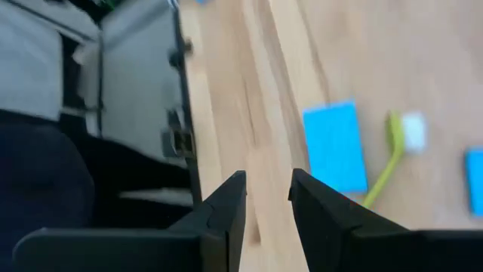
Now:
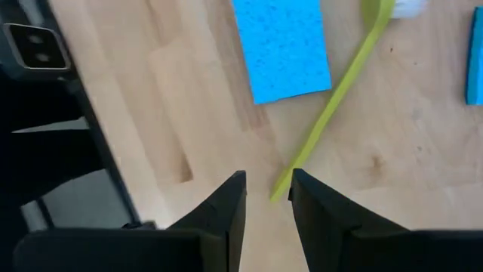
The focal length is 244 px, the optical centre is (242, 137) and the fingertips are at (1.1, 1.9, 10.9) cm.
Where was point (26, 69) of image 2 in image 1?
[175, 151]
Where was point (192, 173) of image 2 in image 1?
[260, 236]
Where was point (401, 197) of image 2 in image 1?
out of view
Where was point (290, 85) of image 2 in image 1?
[338, 179]
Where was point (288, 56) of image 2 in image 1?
[337, 162]
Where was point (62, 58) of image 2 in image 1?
[191, 147]
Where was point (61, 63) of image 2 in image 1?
[190, 151]
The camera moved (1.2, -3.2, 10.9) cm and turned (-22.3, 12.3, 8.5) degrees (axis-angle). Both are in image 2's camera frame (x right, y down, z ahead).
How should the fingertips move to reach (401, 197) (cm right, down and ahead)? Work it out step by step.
Match in image 1: out of view, so can't triangulate
Depth by eye ≈ 19.0 cm
Right of the camera = (x - centre x) · depth / focal length = (401 - 242) · 19.0 / 244 = 12.4 cm
Down from the camera = (y - centre y) · depth / focal length = (197 - 137) · 19.0 / 244 = 4.7 cm
From the fingertips = (right, down, depth) - fingertips = (12.4, 4.7, 19.0) - (1.1, 1.9, 10.9) = (11.3, 2.8, 8.1) cm
Between the fingers? no
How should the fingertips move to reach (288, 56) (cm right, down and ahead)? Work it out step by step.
Match in image 1: (337, 162)
Lens distortion: small
Corrected for the turn = (337, 162) rotated by (22.3, -12.3, -8.5) degrees = (279, 56)
Parallax in x = 279 - 288 = -9 px, too small to triangulate
Depth by eye ≈ 18.2 cm
Right of the camera = (x - centre x) · depth / focal length = (288 - 242) · 18.2 / 244 = 3.4 cm
Down from the camera = (y - centre y) · depth / focal length = (56 - 137) · 18.2 / 244 = -6.0 cm
From the fingertips = (right, down, depth) - fingertips = (3.4, -6.0, 18.2) - (1.1, 1.9, 10.9) = (2.3, -7.9, 7.3) cm
Between the fingers? no
